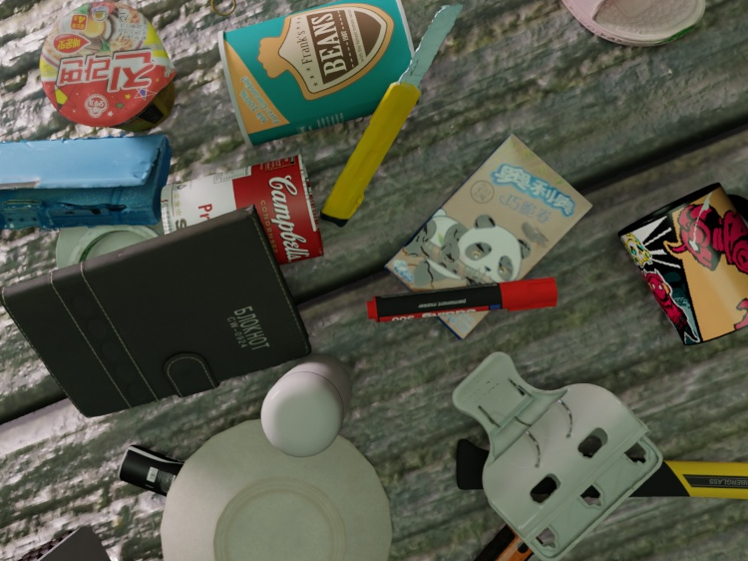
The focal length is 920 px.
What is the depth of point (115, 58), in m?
0.714
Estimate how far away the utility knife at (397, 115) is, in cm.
71.6
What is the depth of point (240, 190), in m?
0.709
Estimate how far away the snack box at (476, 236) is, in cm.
74.8
